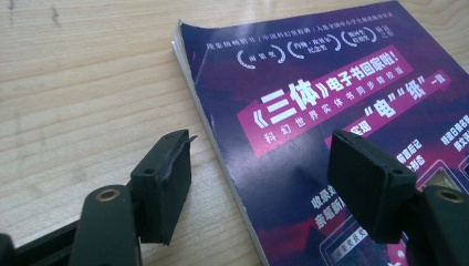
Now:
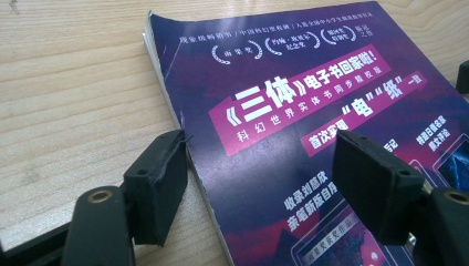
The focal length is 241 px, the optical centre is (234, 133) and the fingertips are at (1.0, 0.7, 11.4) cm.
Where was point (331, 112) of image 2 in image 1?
[354, 113]
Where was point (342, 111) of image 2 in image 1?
[364, 112]
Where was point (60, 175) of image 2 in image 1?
[104, 175]
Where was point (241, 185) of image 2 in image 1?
[270, 185]
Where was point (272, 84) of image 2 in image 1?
[296, 87]
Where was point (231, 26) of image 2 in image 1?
[254, 31]
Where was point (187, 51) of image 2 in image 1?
[214, 57]
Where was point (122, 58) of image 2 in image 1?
[153, 64]
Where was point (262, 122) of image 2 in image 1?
[288, 124]
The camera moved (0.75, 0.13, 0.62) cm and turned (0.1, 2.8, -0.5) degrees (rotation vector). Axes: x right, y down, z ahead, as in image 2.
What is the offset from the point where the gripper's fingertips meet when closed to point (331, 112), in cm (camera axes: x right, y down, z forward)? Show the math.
Same point in image 1: (354, 113)
Lens distortion: small
Without the rotation = (354, 113) rotated by (-0.1, -2.8, 0.5) degrees = (340, 115)
Disparity in x = 340 − 331 = 9 px, too small to triangulate
Depth ≈ 12.9 cm
Right of the camera = (x − centre x) × depth / focal length = (331 − 234) × 12.9 / 241 = 5.2 cm
Down from the camera = (y − centre y) × depth / focal length = (112 − 133) × 12.9 / 241 = -1.1 cm
From the fingertips = (right, down, depth) − fingertips = (5.2, -1.1, 12.9) − (1.0, 0.7, 11.4) = (4.2, -1.8, 1.5) cm
Between the fingers? no
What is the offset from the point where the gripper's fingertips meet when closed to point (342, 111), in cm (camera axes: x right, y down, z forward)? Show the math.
Same point in image 1: (364, 112)
Lens distortion: small
Without the rotation = (364, 112) rotated by (-0.1, -2.8, 0.5) degrees = (349, 114)
Disparity in x = 349 − 342 = 7 px, too small to triangulate
Depth ≈ 13.1 cm
Right of the camera = (x − centre x) × depth / focal length = (342 − 234) × 13.1 / 241 = 5.9 cm
Down from the camera = (y − centre y) × depth / focal length = (111 − 133) × 13.1 / 241 = -1.2 cm
From the fingertips = (right, down, depth) − fingertips = (5.9, -1.2, 13.1) − (1.0, 0.7, 11.4) = (4.9, -1.9, 1.7) cm
Between the fingers? no
